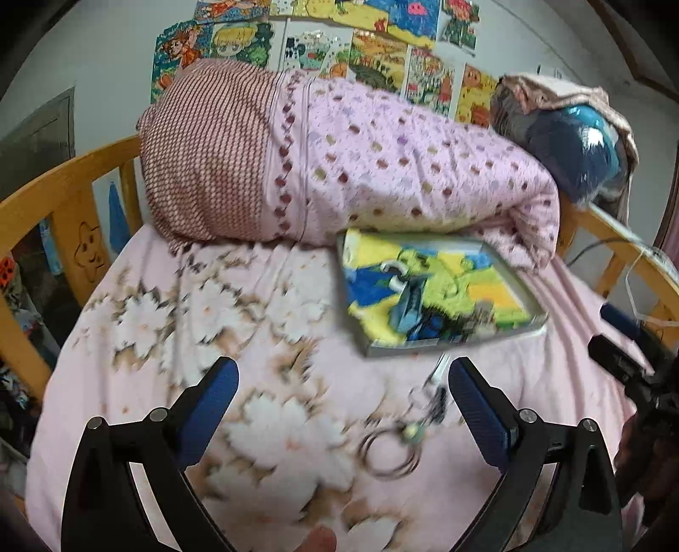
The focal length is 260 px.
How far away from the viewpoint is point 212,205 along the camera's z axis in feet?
1.204

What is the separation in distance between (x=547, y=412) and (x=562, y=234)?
0.563 meters

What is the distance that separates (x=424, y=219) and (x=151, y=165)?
488 millimetres

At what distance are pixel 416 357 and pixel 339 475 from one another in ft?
0.576

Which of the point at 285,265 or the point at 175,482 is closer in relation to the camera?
the point at 175,482

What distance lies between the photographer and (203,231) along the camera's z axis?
1.316ft

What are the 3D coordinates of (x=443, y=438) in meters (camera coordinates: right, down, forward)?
(0.106, 0.158, 0.222)

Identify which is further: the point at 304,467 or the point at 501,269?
the point at 501,269

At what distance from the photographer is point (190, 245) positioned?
0.405m

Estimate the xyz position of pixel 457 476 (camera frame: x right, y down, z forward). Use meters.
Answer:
(0.114, 0.185, 0.186)

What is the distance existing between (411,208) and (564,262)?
53.0 cm

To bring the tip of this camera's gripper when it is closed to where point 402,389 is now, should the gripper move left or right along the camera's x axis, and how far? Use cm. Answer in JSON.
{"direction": "right", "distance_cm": 7.0}

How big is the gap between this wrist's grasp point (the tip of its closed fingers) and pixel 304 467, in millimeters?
141

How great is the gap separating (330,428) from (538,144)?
810 mm

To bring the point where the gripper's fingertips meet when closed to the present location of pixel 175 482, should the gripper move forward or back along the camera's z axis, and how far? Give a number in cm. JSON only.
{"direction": "back", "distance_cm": 9.1}

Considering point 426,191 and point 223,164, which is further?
point 426,191

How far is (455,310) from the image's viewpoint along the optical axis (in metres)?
0.383

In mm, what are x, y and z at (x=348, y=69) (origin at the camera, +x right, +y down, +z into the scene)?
(32, -880, 785)

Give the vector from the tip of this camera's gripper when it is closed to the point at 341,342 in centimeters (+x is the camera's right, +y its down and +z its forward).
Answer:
(0.1, 3.3, 18.7)

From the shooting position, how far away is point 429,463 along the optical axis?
19.9 cm

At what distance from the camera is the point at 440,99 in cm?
94.1

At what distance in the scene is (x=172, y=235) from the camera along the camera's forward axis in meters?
0.389

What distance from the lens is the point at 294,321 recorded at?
13.06 inches

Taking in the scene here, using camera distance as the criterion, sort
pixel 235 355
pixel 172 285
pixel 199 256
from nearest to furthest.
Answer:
1. pixel 235 355
2. pixel 172 285
3. pixel 199 256

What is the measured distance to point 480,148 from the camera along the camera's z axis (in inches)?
16.66

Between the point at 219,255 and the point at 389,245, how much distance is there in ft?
1.025

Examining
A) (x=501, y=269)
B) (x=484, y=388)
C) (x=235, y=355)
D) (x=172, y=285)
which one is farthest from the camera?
(x=501, y=269)
